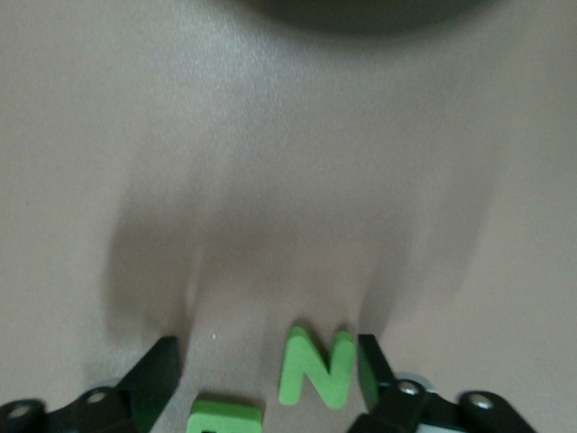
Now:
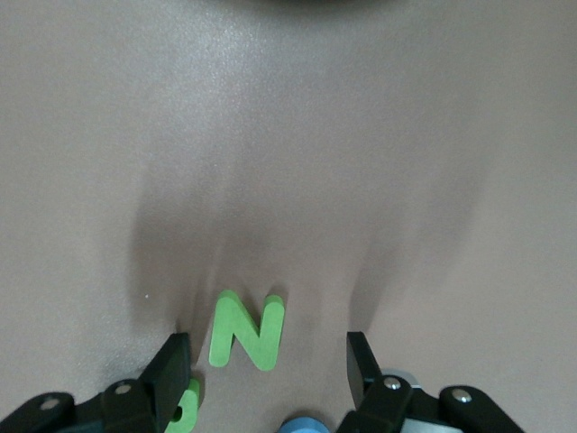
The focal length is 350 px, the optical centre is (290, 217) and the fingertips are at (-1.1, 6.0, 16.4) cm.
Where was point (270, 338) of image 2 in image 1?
[341, 376]
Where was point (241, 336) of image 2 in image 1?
[312, 375]
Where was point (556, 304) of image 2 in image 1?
out of view
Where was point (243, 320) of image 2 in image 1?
[316, 360]
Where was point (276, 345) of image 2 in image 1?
[348, 384]
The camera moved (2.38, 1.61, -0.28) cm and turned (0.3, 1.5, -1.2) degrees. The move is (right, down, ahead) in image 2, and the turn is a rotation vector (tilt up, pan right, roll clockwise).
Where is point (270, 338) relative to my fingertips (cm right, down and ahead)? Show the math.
Same point in image 1: (341, 376)
Lens distortion: small
With the camera's turn undone = (341, 376) rotated by (-0.3, -1.5, 1.2) degrees = (328, 379)
Shift in x = 328 - 270 = 58 px
Pixels from centre = 328 - 290 = 38 px
Depth = (focal length * move right - pixels from centre * move ahead) / shift = (350 * 2.38 - 38 * (-0.28)) / 58 = (833 - (-10.64)) / 58 = 843.64 / 58 = 14.5 cm
Right of the camera = (x - centre x) * depth / focal length = (270 - 290) * 14.5 / 350 = -0.8 cm
Down from the camera = (y - centre y) * depth / focal length = (338 - 217) * 14.5 / 350 = 5.0 cm
Offset = (right, down, depth) - fingertips = (-0.8, 5.0, 14.5) - (-1.1, 6.0, 16.4) = (0.3, -1.0, -1.9) cm
Would the fingertips close on that exact spot? maybe
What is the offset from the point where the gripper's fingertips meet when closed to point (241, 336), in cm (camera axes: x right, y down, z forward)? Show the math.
Same point in image 1: (312, 375)
Lens distortion: small
With the camera's turn undone = (312, 375) rotated by (-0.3, -1.5, 1.2) degrees = (300, 377)
Shift in x = 300 - 241 = 59 px
Pixels from centre = 300 - 290 = 10 px
Depth = (focal length * move right - pixels from centre * move ahead) / shift = (350 * 2.38 - 10 * (-0.28)) / 59 = (833 - (-2.8)) / 59 = 835.8 / 59 = 14.2 cm
Right of the camera = (x - centre x) * depth / focal length = (241 - 290) * 14.2 / 350 = -2.0 cm
Down from the camera = (y - centre y) * depth / focal length = (336 - 217) * 14.2 / 350 = 4.8 cm
Offset = (right, down, depth) - fingertips = (-2.0, 4.8, 14.2) - (-1.1, 6.0, 16.4) = (-0.9, -1.2, -2.2) cm
Would the fingertips close on that exact spot? maybe
